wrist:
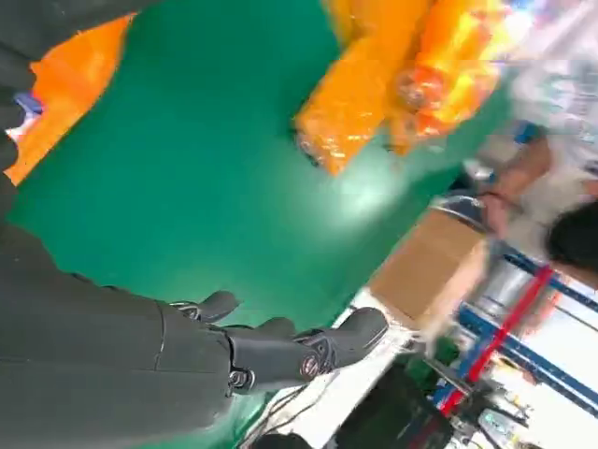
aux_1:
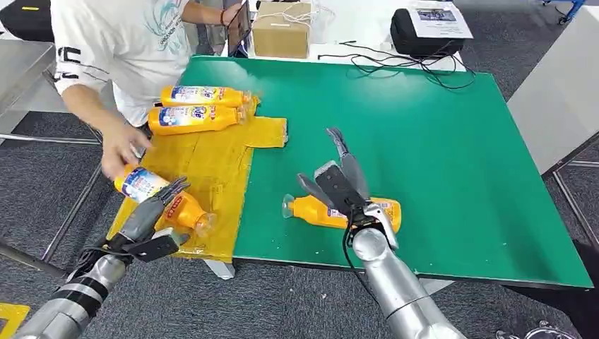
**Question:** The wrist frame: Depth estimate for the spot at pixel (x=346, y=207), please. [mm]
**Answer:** around 587 millimeters

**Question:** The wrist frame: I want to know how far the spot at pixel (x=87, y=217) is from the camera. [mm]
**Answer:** around 309 millimeters

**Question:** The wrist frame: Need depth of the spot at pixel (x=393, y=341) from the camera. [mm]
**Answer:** around 1142 millimeters

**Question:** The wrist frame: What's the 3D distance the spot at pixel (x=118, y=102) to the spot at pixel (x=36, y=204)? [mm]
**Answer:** around 92 millimeters

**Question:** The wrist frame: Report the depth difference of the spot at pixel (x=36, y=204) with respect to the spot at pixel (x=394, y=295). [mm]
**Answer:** around -509 millimeters

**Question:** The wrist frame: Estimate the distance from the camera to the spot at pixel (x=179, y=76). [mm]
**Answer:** around 313 millimeters

